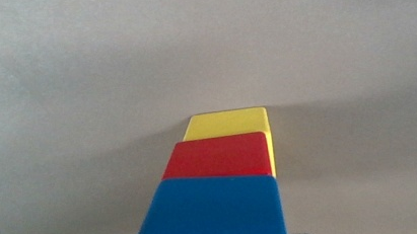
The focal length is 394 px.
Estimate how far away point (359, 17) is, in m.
0.241
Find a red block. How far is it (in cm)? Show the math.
Location: (219, 157)
Endpoints: (171, 157), (268, 153)
Span in pixels = sqrt((268 - 171)^2 + (157 - 153)^2) = 97 px
Real span ≈ 4.7 cm
Depth = focal length * real span / span in pixels = 394 * 4.7 / 97 = 19.1 cm
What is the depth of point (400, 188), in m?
0.278
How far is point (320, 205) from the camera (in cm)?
28.1
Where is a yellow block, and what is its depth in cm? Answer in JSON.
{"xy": [228, 122], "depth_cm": 23.6}
